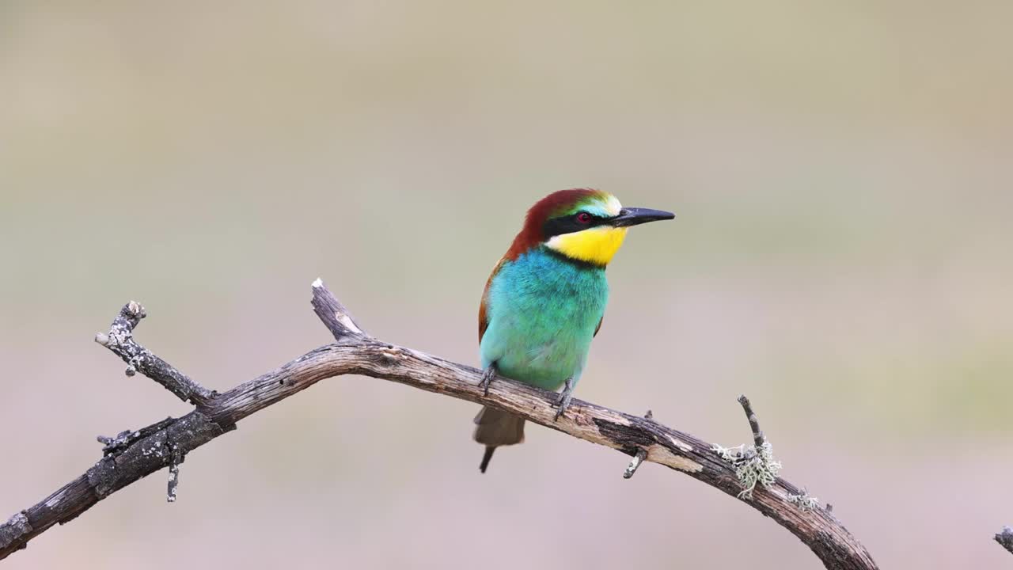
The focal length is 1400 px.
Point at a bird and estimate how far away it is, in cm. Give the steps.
Position in the image: (549, 300)
Endpoints: (480, 469), (597, 191)
Span in the image = √((597 - 480)² + (469 - 191)²) = 302 px
Real span ≈ 15.8 cm
Depth = focal length × real span / span in the image = 1400 × 15.8 / 302 = 73.2 cm
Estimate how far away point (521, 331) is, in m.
0.730
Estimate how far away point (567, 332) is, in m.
0.736
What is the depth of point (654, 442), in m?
0.656
